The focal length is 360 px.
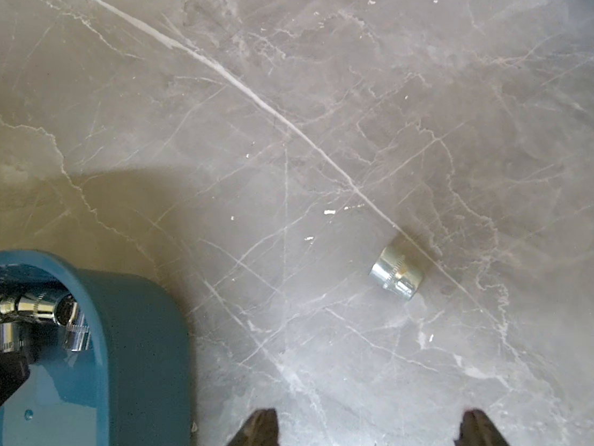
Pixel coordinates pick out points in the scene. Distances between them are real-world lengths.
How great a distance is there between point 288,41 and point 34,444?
270 mm

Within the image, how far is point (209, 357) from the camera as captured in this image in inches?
8.36

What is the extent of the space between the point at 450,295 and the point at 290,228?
91 mm

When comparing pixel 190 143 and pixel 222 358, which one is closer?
pixel 222 358

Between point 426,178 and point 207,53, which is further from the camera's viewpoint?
point 207,53

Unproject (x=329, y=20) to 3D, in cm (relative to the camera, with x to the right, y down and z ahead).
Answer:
(2.1, -11.1, 21.2)

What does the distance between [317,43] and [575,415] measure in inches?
8.75

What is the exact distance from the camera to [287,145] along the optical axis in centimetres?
21.2

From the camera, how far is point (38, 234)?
0.267 metres

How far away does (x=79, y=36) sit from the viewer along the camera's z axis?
278 mm

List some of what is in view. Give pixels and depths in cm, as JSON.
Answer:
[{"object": "loose socket", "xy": [397, 271], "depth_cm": 16.5}, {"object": "box", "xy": [137, 346], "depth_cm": 17.2}]

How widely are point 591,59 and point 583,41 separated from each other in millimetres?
10

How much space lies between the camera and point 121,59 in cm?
26.2

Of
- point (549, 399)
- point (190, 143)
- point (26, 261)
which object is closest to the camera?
point (549, 399)

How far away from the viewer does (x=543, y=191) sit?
160mm

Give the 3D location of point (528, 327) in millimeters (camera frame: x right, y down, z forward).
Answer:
(110, 46, 156)

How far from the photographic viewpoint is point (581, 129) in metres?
0.157

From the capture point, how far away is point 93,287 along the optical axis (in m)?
0.167
